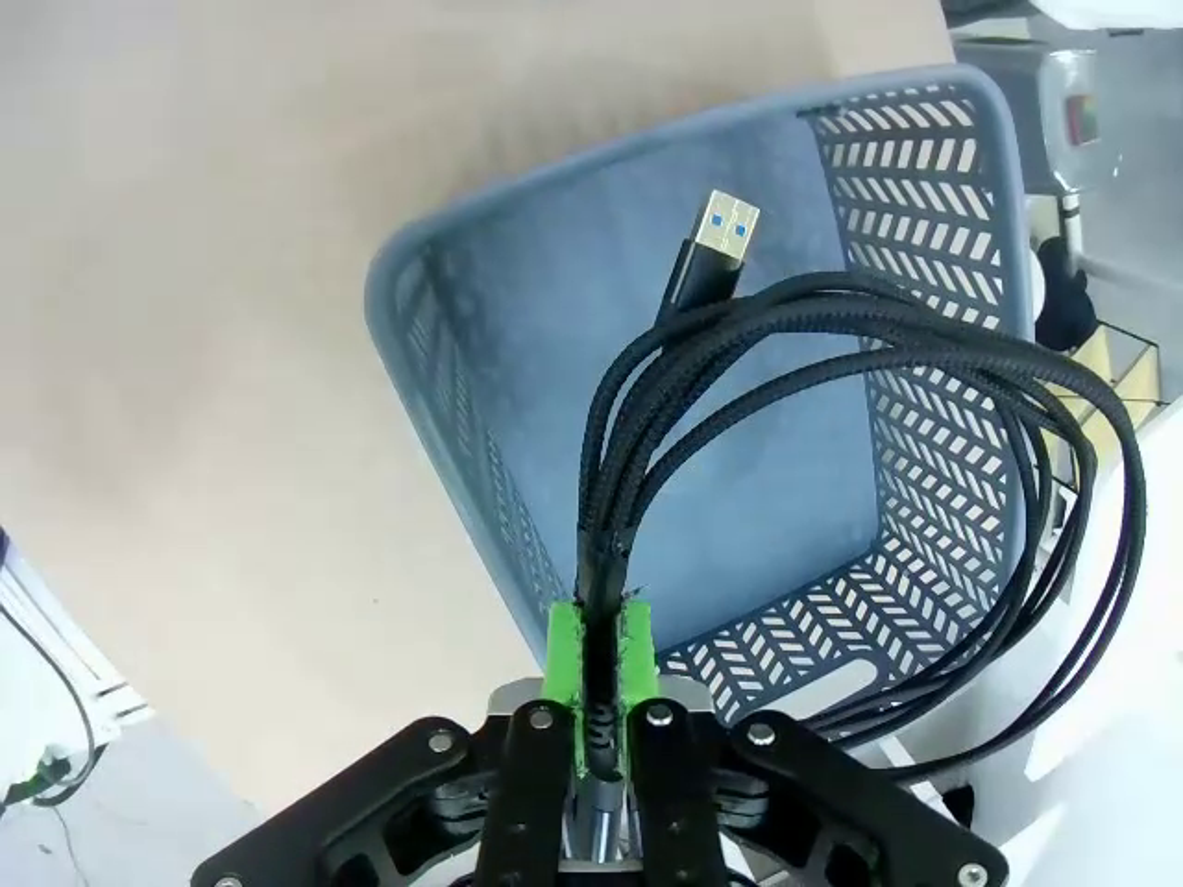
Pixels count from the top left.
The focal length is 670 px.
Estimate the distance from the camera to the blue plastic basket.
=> approximately 0.40 m
